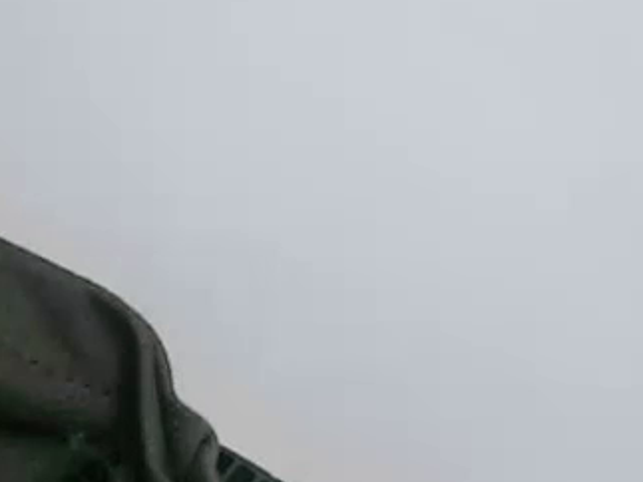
How far does pixel (212, 232) lie from the point of view of this shot? Give it in centimetres. Leave out the unit.
28.0
Guess how far pixel (116, 170) is from the lens. Give it in centimetres. Leave out the unit.
27.9
How much distance separates the camera from pixel (223, 321)? Give it in centimetres. Leave out the unit.
28.7
